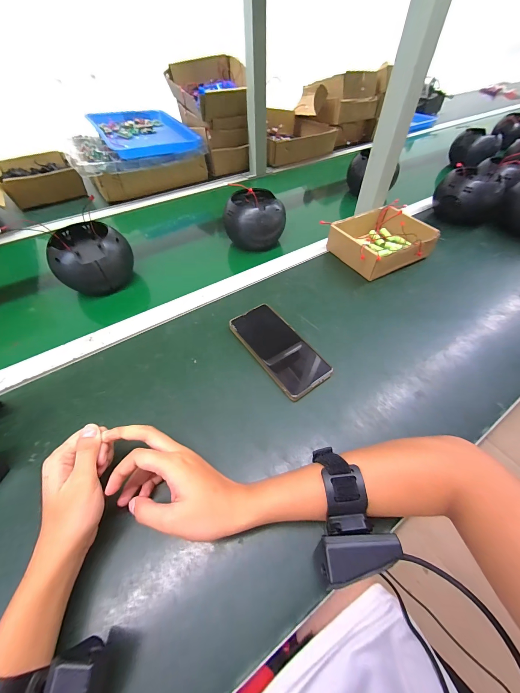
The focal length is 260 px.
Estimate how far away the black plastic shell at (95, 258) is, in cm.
47.8
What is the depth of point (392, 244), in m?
0.502
